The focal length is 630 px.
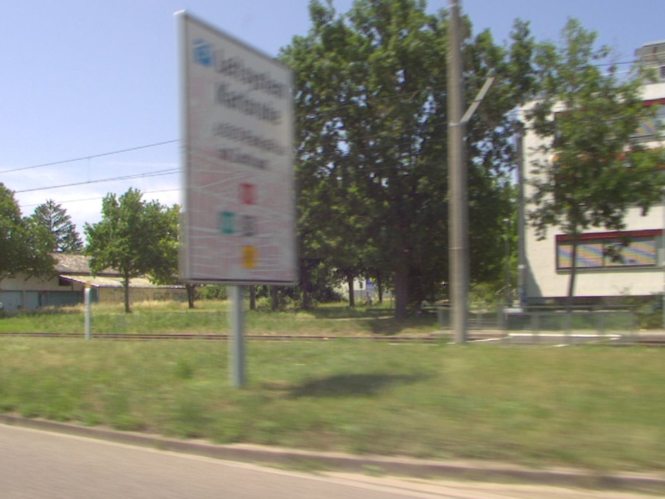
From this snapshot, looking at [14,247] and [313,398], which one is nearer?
[313,398]

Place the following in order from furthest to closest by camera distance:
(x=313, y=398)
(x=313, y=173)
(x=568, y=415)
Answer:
(x=313, y=173)
(x=313, y=398)
(x=568, y=415)

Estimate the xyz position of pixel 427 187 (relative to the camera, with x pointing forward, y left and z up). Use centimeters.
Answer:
(2469, -362, 226)

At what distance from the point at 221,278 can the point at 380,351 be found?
514 cm

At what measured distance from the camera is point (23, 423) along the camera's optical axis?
25.3 ft

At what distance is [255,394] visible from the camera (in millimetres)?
6943

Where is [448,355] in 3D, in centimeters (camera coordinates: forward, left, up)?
(1142, -209, -186)

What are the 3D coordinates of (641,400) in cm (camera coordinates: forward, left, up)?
(776, -377, -177)

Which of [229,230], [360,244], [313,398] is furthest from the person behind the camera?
[360,244]

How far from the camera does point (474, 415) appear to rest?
6631mm

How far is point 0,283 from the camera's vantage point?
67.6 metres

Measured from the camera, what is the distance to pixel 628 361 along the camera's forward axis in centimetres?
1082

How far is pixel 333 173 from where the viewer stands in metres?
28.1

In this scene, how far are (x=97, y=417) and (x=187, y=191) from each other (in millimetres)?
2815

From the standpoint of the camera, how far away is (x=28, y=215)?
49.6 meters

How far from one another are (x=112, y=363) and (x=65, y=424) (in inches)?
151

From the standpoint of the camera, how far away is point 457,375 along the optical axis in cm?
923

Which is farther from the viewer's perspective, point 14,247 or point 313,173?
point 14,247

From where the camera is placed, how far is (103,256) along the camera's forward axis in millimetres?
52428

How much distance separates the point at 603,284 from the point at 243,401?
30.8 m

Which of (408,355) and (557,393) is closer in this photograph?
(557,393)

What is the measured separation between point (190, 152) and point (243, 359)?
4822mm

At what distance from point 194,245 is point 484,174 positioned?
89.3ft
